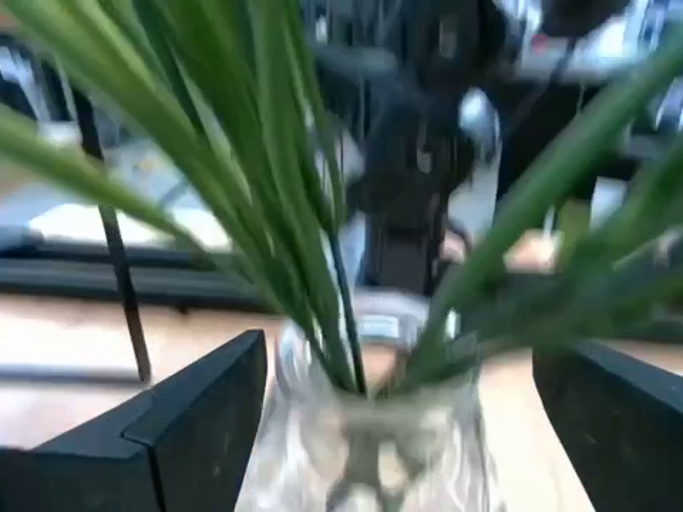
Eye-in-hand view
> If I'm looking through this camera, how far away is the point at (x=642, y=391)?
It's about 6.9 cm away.
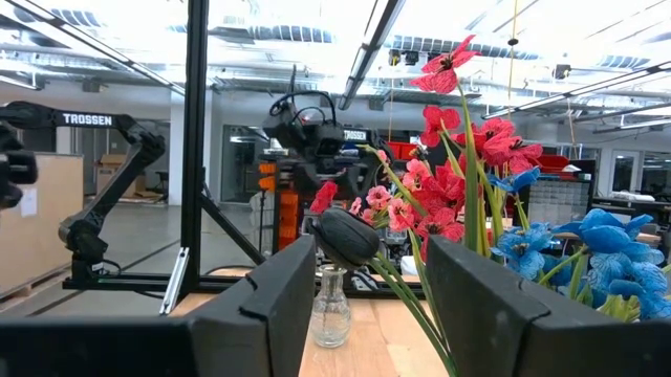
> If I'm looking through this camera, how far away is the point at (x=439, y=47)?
It's about 376.6 cm away.
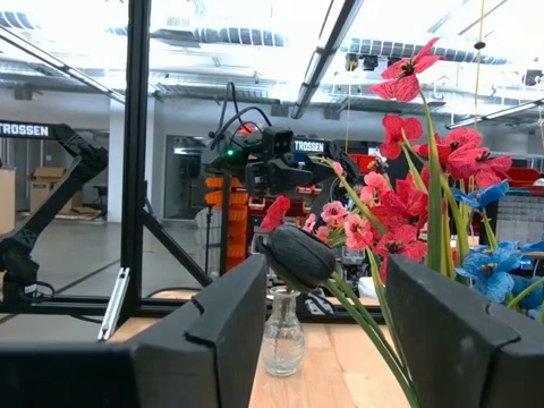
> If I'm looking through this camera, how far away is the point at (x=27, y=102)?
It's about 534.7 cm away.
